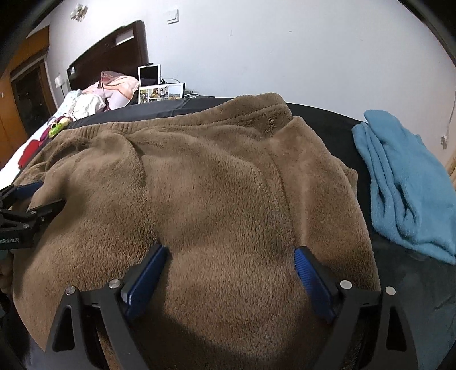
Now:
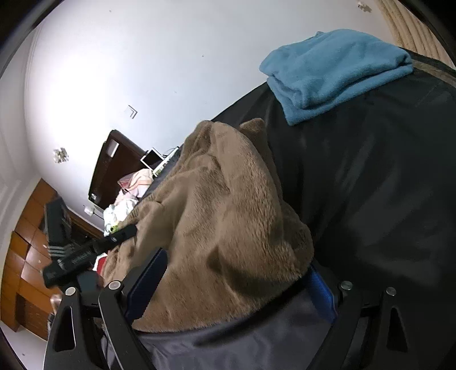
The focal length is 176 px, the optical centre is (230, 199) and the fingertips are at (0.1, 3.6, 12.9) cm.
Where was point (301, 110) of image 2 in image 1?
[397, 232]
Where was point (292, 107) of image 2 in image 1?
[393, 217]
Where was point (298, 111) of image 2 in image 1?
[394, 228]
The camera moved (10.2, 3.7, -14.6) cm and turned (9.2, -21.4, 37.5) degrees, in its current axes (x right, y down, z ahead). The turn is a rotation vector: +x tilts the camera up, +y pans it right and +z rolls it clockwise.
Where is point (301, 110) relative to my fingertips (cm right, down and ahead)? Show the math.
Match in image 1: (397, 232)
Lens distortion: too large to triangulate
Depth ≈ 19.9 cm
Right of the camera ≈ 9.5 cm
Down from the camera ≈ -12.0 cm
From the fingertips = (right, down, depth) − fingertips = (9.5, -12.0, 19.9) − (0.1, 3.6, 12.9) = (9.4, -15.6, 7.0) cm
Between the fingers? no
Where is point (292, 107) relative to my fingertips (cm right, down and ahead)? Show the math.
Match in image 1: (393, 217)
Lens distortion: too large to triangulate
Depth ≈ 20.8 cm
Right of the camera ≈ 8.5 cm
Down from the camera ≈ -12.8 cm
From the fingertips = (right, down, depth) − fingertips = (8.5, -12.8, 20.8) − (0.1, 3.6, 12.9) = (8.4, -16.4, 7.9) cm
Between the fingers? no
